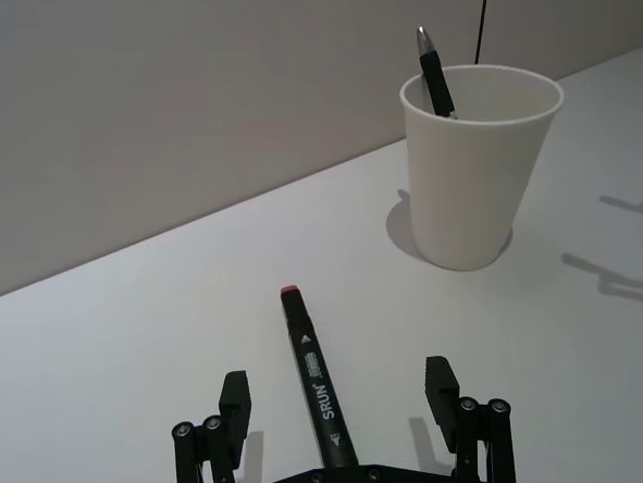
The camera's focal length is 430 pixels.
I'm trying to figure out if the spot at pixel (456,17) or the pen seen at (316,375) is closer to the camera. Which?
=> pen seen at (316,375)
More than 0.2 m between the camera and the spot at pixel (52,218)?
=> yes
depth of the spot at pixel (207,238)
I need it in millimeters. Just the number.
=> 315
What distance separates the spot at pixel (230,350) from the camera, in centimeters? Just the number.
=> 24.5
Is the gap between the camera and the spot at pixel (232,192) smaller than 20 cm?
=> no
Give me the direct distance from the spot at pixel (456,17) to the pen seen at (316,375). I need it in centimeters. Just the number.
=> 35.9
